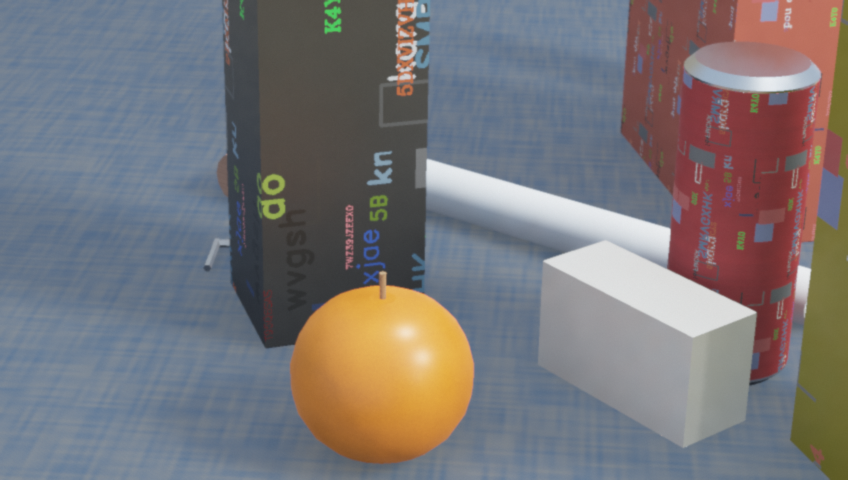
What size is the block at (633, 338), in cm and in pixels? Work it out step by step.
True size ≈ 9.3 cm
Endpoints: (541, 295), (747, 393)
Apparent size = √((747 − 541)² + (393 − 295)²) = 228 px
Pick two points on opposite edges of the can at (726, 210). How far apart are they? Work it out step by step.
True size ≈ 5.2 cm
Endpoints: (672, 204), (803, 219)
Apparent size = √((803 − 672)² + (219 − 204)²) = 132 px
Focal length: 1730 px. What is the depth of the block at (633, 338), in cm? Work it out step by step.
Depth = focal length × true size / apparent size = 1730 × 9.3 / 228 = 70.6 cm
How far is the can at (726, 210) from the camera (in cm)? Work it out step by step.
Depth = focal length × true size / apparent size = 1730 × 5.2 / 132 = 68.2 cm
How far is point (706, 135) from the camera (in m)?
0.672
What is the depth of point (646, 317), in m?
0.667
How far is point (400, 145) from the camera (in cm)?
71.8
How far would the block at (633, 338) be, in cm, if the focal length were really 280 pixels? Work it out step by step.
Depth = focal length × true size / apparent size = 280 × 9.3 / 228 = 11.4 cm
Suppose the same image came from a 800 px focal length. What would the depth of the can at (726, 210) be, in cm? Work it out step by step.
Depth = focal length × true size / apparent size = 800 × 5.2 / 132 = 31.5 cm
